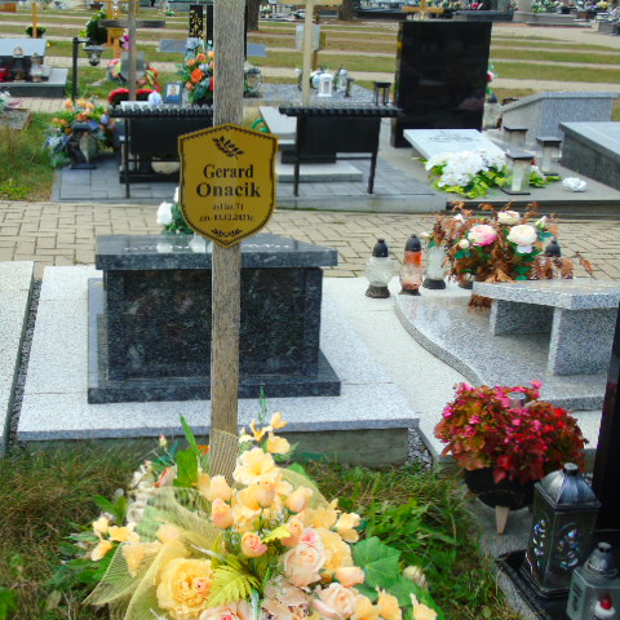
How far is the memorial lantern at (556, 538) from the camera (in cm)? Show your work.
Endpoints: (572, 463), (551, 596)
Real size ≈ 32.4 cm
Apparent size = √((572 - 551)² + (596 - 463)²) = 135 px
Focal length ≈ 950 px
Distance from the camera = focal length · real size / apparent size = 950 · 32.4 / 135 = 228.0 cm
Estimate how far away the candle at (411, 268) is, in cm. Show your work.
Endpoints: (414, 234), (411, 295)
Real size ≈ 28.1 cm
Apparent size = √((414 - 411)² + (295 - 234)²) = 61 px
Distance from the camera = focal length · real size / apparent size = 950 · 28.1 / 61 = 437.6 cm
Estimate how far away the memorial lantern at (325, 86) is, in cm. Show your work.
Endpoints: (327, 72), (324, 98)
Real size ≈ 27.5 cm
Apparent size = √((327 - 324)² + (98 - 72)²) = 26 px
Distance from the camera = focal length · real size / apparent size = 950 · 27.5 / 26 = 1004.8 cm
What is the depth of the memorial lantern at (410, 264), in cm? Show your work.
Endpoints: (412, 234), (412, 294)
Real size ≈ 27.9 cm
Apparent size = 294 - 234 = 60 px
Distance from the camera = focal length · real size / apparent size = 950 · 27.9 / 60 = 441.8 cm
